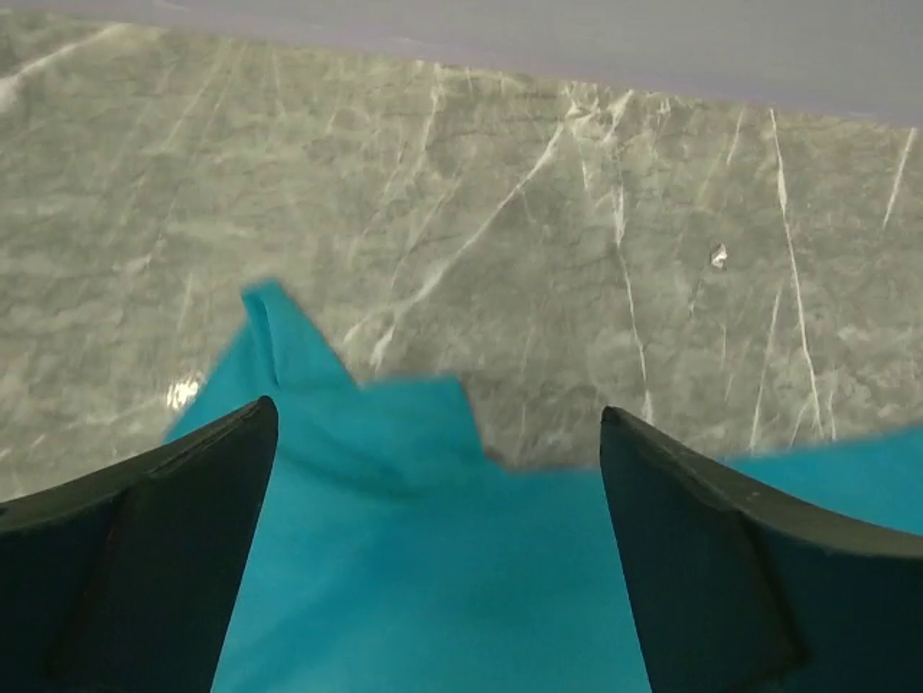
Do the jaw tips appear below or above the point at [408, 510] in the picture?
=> In the picture, the jaw tips are above the point at [408, 510].
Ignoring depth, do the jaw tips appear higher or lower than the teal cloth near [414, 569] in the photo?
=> In the photo, the jaw tips appear higher than the teal cloth near [414, 569].
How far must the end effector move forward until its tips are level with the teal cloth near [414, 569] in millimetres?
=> 9 mm more.
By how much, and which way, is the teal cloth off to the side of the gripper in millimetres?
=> 16 mm to the left, roughly.
